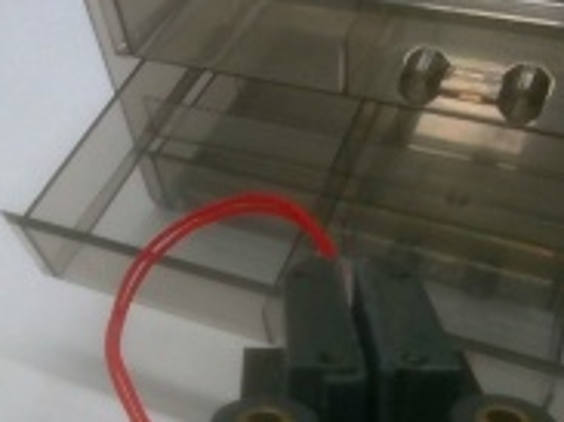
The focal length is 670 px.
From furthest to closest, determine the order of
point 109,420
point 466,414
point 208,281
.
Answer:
1. point 109,420
2. point 208,281
3. point 466,414

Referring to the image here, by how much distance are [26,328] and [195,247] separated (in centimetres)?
6.7

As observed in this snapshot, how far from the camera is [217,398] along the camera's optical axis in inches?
8.31

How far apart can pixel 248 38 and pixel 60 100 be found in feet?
0.531

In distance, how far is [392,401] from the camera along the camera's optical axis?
0.243ft

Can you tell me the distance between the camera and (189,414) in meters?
0.209

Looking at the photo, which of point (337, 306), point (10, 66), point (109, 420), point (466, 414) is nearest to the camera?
point (466, 414)

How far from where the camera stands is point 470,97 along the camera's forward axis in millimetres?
172

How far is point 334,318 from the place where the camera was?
0.087 metres

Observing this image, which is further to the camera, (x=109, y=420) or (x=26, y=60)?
(x=26, y=60)

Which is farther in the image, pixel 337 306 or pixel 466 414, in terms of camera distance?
pixel 337 306

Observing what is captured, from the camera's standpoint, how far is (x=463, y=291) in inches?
9.10

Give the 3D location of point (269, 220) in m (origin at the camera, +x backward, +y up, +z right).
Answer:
(-0.260, -0.004, -0.005)

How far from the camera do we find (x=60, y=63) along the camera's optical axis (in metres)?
0.344

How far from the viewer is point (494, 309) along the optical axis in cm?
22.5

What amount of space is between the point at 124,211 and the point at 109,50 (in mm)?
75

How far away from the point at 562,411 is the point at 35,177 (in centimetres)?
22.9

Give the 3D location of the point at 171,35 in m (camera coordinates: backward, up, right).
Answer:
(-0.204, 0.052, -0.033)

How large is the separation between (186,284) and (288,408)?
0.105 m

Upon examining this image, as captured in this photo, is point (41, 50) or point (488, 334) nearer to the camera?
point (488, 334)

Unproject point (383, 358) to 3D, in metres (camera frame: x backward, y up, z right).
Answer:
(-0.076, -0.017, 0.012)

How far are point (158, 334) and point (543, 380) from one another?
133mm

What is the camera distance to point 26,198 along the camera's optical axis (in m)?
0.282
